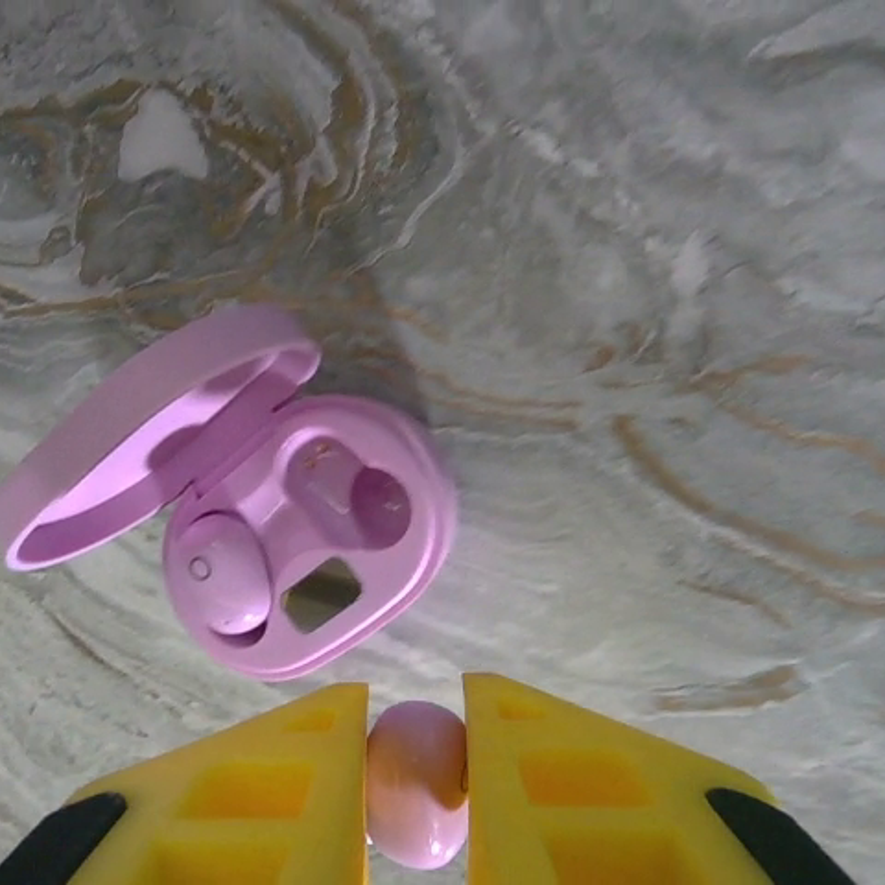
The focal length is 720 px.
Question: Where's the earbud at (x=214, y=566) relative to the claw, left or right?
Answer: Left

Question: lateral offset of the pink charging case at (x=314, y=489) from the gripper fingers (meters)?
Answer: Left: 0.017m

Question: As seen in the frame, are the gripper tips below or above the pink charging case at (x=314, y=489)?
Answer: Below

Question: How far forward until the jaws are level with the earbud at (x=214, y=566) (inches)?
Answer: 1.3in

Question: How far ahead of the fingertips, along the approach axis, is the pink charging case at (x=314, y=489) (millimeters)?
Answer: 39mm

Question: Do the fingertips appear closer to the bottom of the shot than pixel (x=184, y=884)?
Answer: No

